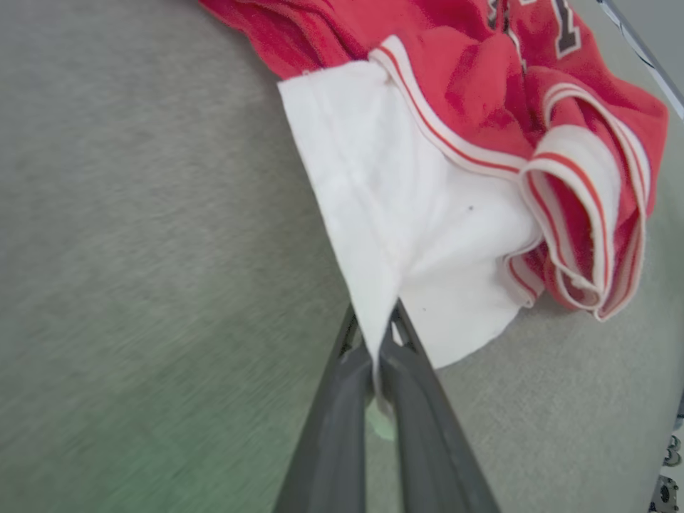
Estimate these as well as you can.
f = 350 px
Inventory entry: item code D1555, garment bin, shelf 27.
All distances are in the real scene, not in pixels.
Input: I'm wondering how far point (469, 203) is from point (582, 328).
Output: About 11.5 centimeters
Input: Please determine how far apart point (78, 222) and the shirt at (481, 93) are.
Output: About 17.7 centimeters
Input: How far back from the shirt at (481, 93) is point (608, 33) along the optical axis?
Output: About 18.6 centimeters
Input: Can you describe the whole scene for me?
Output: A crumpled red and white garment with striped trim lies on a plain grey-green surface. Two dark gripper fingers reach in from the bottom of the photo and pinch a piece of the white fabric. Some metallic parts are partly visible along the right edge.
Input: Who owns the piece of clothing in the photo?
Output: I can't tell from the photo who owns it.
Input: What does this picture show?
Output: It shows a dark gripper holding the white part of a crumpled red and white garment on a grey-green surface.
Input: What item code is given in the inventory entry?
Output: The item code is D1555.
